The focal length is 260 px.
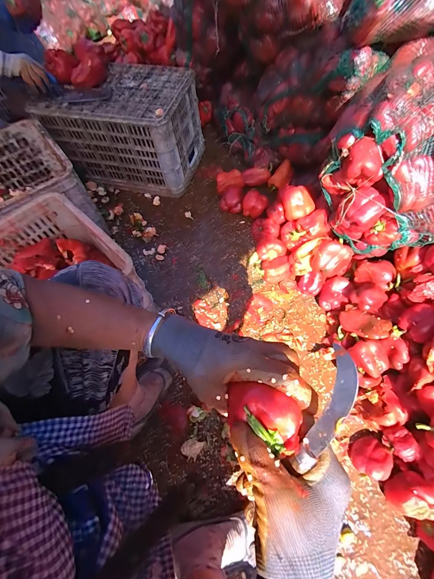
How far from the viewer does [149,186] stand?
1037 mm

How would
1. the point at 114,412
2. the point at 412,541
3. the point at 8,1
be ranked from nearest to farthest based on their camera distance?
the point at 114,412 < the point at 412,541 < the point at 8,1

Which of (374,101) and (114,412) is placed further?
(374,101)

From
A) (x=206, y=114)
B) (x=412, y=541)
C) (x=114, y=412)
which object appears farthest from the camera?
(x=206, y=114)

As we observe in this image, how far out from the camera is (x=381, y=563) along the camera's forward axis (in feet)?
1.732

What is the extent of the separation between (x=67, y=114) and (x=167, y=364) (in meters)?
0.845

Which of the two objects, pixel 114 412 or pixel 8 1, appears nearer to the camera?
pixel 114 412

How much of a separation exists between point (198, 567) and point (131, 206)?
1033 mm

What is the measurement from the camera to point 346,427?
2.092ft

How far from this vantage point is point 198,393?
0.276 m

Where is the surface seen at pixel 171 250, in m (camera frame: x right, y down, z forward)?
(-0.161, -0.139, 0.933)

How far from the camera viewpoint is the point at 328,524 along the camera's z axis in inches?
7.47

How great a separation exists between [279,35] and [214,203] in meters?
0.531

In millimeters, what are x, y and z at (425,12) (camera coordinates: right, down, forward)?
(430, -571, 522)

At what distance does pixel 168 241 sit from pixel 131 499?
73.7 centimetres

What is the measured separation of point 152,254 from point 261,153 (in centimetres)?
58.4

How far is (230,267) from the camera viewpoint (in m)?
0.878

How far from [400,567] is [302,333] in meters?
0.497

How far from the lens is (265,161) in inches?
40.17

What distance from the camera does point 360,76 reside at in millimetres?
633

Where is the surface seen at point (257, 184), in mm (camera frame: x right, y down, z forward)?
(164, -419, 1035)

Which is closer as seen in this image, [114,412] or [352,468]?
[114,412]

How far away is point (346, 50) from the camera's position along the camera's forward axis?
60.4 centimetres
